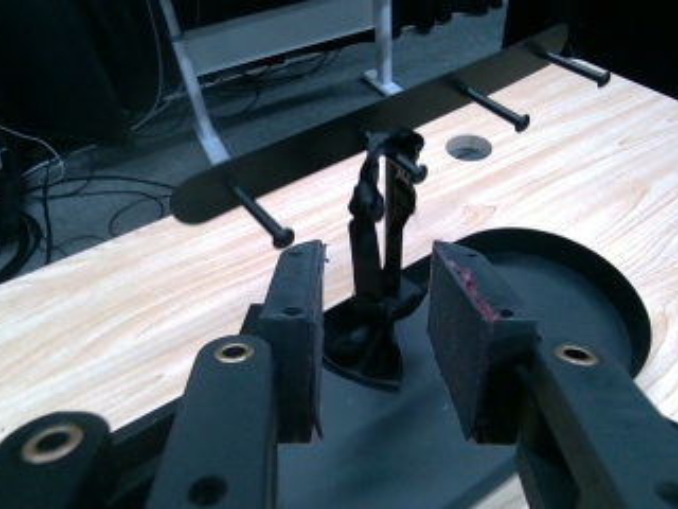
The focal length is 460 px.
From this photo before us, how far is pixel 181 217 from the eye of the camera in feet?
0.594

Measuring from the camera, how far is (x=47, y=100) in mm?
1495

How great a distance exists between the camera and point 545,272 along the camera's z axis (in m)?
0.379

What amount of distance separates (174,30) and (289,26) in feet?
1.248

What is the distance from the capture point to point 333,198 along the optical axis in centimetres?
46.7

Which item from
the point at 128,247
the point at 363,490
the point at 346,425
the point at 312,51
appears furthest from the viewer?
the point at 312,51

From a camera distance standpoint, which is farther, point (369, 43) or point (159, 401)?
point (369, 43)

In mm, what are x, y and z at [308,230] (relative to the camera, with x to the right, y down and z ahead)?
(-29, -23, 438)

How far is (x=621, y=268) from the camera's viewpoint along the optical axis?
0.378m

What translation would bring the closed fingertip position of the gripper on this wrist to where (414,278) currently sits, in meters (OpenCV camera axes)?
(0.050, 0.011, 0.244)

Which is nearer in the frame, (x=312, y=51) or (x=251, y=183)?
(x=251, y=183)

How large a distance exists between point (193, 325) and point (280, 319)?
323 mm

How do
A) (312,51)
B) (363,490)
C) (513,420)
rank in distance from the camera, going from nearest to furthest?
(513,420), (363,490), (312,51)

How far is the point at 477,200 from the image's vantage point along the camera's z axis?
0.447 m

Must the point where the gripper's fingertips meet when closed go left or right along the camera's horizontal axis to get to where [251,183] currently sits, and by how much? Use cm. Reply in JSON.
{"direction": "left", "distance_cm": 4.5}

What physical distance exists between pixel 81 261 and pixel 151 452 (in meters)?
0.431

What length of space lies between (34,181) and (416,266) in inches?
68.00

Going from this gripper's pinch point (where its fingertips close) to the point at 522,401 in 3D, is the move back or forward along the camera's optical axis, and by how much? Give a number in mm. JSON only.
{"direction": "back", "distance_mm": 39}

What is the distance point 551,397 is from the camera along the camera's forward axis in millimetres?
64

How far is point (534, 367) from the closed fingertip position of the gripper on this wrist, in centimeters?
4.9

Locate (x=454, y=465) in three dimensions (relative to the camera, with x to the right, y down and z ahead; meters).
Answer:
(0.071, 0.131, 0.284)

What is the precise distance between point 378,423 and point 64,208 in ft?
5.046

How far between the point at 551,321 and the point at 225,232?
0.297 m

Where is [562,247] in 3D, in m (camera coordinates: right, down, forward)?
(0.178, -0.006, 0.368)

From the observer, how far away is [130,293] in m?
0.403

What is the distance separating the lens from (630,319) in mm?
334
